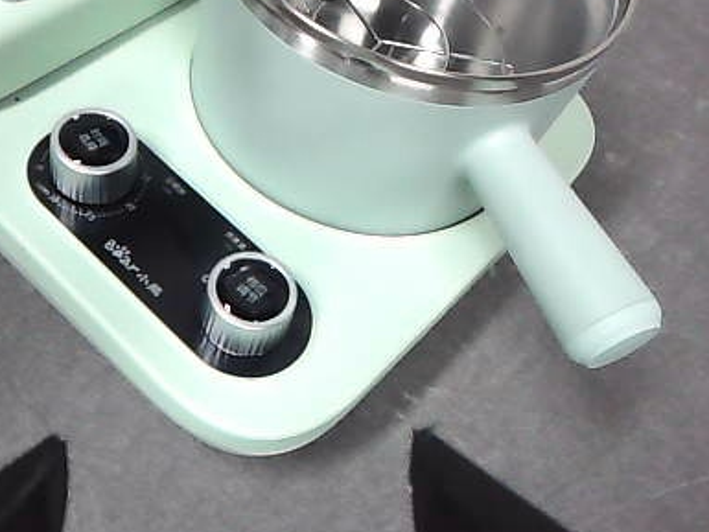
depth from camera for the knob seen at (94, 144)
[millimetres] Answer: ~316 millimetres
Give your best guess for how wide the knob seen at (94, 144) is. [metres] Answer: ~0.032 metres
